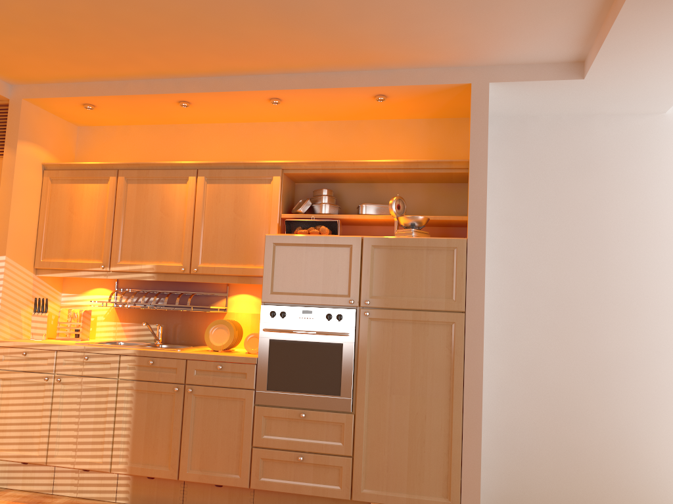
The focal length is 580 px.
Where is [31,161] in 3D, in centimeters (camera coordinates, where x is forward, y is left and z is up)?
(409, 214, 64)

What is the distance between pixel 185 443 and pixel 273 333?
0.85 m

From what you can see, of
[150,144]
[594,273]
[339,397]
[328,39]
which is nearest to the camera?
[328,39]

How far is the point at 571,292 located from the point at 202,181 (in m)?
2.52

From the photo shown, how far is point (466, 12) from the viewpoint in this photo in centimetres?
277

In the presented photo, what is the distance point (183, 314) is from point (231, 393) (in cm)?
98

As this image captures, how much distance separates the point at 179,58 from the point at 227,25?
1.89 feet

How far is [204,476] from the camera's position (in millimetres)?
3441

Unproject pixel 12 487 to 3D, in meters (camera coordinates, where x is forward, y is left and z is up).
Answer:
(3.79, 2.10, -1.53)

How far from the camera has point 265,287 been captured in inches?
137

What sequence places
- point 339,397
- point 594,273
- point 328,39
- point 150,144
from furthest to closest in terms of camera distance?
point 150,144, point 594,273, point 339,397, point 328,39

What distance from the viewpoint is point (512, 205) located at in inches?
151

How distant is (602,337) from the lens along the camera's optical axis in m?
3.63

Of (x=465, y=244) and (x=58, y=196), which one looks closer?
(x=465, y=244)

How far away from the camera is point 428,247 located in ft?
10.9

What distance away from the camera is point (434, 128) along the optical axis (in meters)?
3.99

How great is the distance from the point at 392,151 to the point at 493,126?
70 cm

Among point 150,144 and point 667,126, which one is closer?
point 667,126

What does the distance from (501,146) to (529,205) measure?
443mm

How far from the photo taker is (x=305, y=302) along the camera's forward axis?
3.43 m

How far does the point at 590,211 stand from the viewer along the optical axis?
12.2ft

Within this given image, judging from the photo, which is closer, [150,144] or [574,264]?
[574,264]

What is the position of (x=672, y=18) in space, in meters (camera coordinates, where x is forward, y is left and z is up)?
(2.55, -1.47, 1.03)
